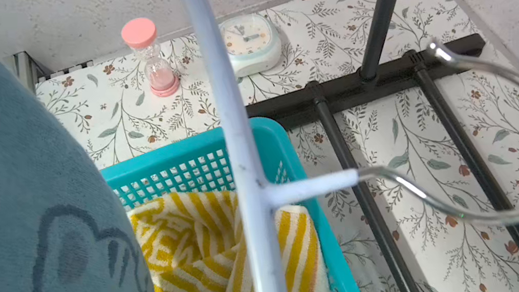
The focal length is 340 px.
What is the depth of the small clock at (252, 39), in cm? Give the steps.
True size ≈ 9.5 cm
Edge pixels: (244, 14), (262, 71)
Apparent size = √((262 - 244)² + (71 - 14)²) = 60 px
Distance from the camera = focal length · true size / apparent size = 340 · 9.5 / 60 = 53.8 cm
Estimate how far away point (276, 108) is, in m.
0.470
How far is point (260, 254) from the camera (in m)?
0.084
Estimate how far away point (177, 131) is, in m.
0.506
